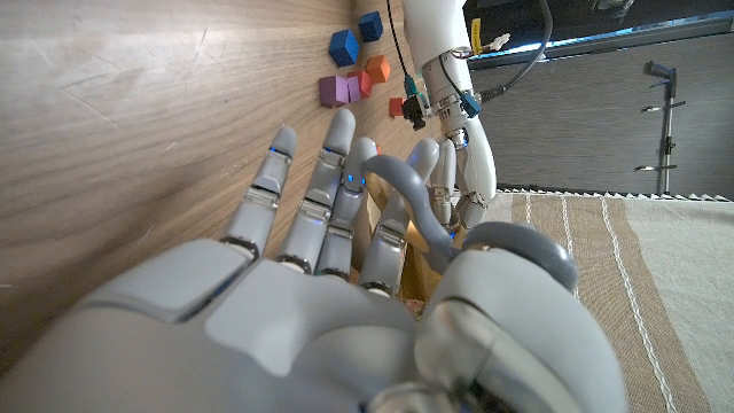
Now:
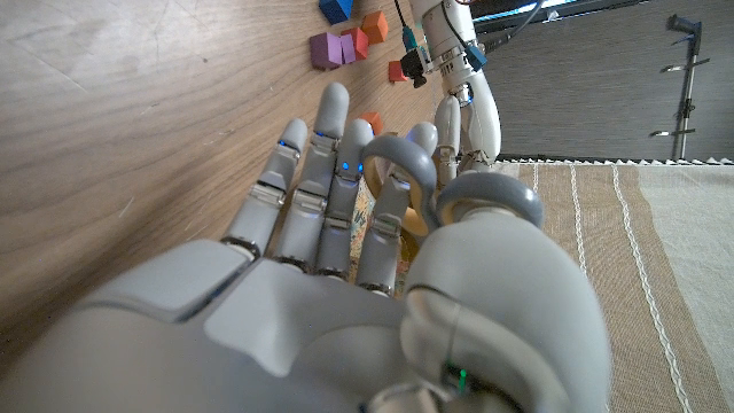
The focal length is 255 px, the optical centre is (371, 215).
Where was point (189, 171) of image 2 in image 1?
[205, 201]
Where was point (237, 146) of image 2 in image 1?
[249, 177]
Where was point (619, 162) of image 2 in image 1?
[607, 194]
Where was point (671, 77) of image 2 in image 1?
[651, 116]
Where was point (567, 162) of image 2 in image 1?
[557, 193]
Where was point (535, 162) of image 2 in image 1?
[527, 192]
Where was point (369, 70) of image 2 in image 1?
[372, 107]
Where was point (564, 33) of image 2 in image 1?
[551, 74]
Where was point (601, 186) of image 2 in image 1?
[591, 217]
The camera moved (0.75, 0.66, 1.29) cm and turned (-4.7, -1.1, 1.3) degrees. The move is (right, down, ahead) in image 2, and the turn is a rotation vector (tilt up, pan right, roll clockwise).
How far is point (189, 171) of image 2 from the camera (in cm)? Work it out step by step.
In image 1: (205, 201)
Lens distortion: small
With the camera's turn undone = (205, 201) rotated by (4.7, 1.1, -1.3) degrees = (210, 184)
Disparity in x = 210 - 189 = 21 px
Pixels from centre = 210 - 371 = -161 px
Depth = (focal length * move right - pixels from centre * move ahead) / disparity = (255 * 0.75 - (-161) * 1.29) / 21 = (191.25 - (-207.69)) / 21 = 398.94 / 21 = 19.0 cm
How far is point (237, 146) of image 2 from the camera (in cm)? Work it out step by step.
In image 1: (249, 177)
Lens distortion: small
With the camera's turn undone = (249, 177) rotated by (4.7, 1.1, -1.3) degrees = (252, 159)
Disparity in x = 252 - 237 = 15 px
Pixels from centre = 252 - 371 = -119 px
Depth = (focal length * move right - pixels from centre * move ahead) / disparity = (255 * 0.75 - (-119) * 1.29) / 15 = (191.25 - (-153.51)) / 15 = 344.76 / 15 = 23.0 cm
